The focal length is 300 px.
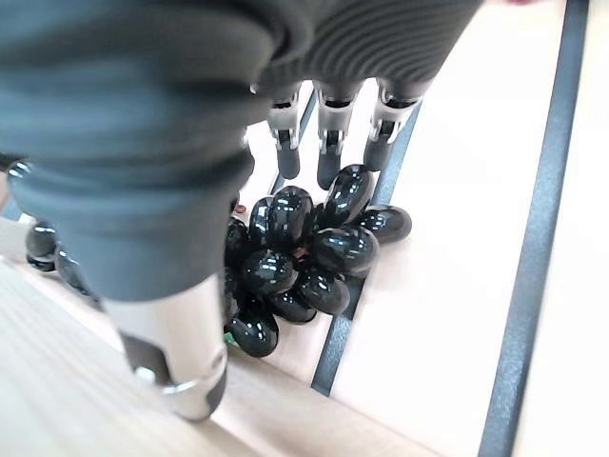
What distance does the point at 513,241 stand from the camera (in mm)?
152

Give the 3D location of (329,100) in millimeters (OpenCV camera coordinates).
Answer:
(18, -64, 135)

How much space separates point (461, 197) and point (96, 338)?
0.625 feet

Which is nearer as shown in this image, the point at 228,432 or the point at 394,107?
the point at 228,432

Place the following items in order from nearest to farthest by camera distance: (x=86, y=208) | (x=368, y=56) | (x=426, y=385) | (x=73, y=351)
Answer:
(x=86, y=208) < (x=368, y=56) < (x=73, y=351) < (x=426, y=385)

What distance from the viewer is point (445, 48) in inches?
2.88

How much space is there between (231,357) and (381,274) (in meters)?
0.093

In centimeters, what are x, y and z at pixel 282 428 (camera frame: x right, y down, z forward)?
(-0.3, 6.5, 10.6)

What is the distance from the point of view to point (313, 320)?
0.573ft

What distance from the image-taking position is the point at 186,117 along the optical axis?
0.150ft

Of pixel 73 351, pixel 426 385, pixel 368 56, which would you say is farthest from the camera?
pixel 426 385

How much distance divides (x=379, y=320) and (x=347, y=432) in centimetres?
6.0

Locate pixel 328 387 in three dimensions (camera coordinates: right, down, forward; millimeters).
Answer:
(21, 77, 163)

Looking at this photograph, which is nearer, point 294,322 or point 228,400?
point 228,400

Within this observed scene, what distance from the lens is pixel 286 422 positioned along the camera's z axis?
11.2 centimetres

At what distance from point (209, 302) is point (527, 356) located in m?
0.145

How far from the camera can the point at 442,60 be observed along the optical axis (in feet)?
0.262

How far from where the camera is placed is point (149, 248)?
0.055m

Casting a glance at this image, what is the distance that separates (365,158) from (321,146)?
2.5cm

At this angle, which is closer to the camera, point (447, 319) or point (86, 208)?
point (86, 208)

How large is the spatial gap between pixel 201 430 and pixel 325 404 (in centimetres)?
8.0

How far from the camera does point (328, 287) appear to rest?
0.148 m

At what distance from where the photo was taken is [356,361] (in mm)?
162
